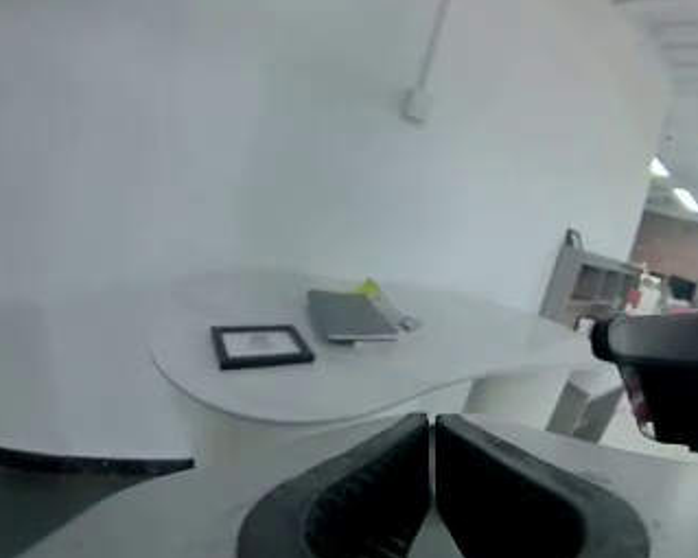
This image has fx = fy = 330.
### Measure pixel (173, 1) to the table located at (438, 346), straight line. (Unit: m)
1.065 metres.

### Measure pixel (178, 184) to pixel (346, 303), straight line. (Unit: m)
0.527 metres.

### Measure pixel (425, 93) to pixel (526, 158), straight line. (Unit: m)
0.570 metres.

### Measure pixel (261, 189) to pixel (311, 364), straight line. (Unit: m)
0.528 metres.

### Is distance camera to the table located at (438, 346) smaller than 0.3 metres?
No.

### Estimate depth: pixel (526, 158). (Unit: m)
1.181 metres.

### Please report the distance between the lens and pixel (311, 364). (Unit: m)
0.586 metres.

